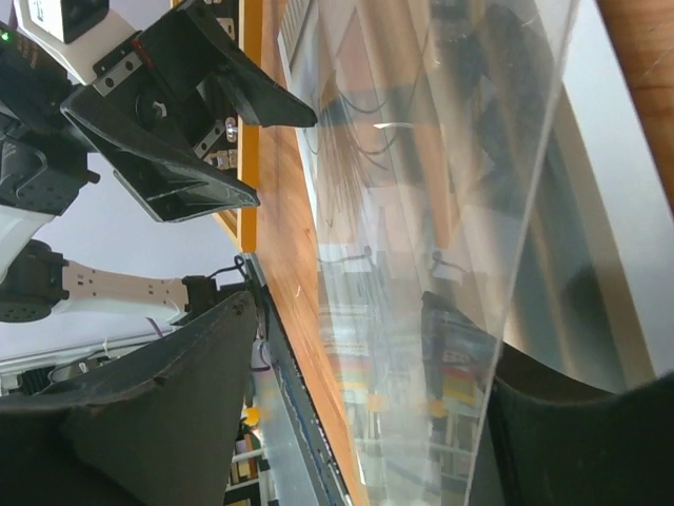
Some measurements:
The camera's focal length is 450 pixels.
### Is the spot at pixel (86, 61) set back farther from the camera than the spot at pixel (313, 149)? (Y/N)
N

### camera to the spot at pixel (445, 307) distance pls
7.7in

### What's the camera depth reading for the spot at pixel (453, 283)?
7.4in

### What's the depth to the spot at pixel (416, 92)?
7.7in

